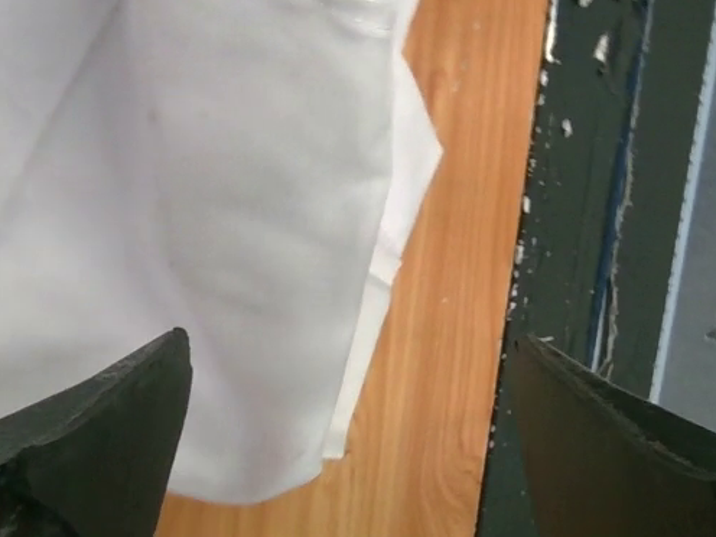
Operator: Compute the norm of the vector from the shirt at (22, 139) to the surface at (677, 28). Roughly is fine.
Robot: Roughly 314mm.
Operator: From where this photo was taken, how far away is the surface at (145, 508)? Roughly is fine.
Robot: Roughly 118mm.
Operator: Please estimate how far the surface at (93, 531) lies from the surface at (394, 420). Roughly is fine.
Robot: Roughly 196mm.
Operator: Tell which is farther away: the shirt at (22, 139) or the surface at (573, 492).
Robot: The shirt at (22, 139).
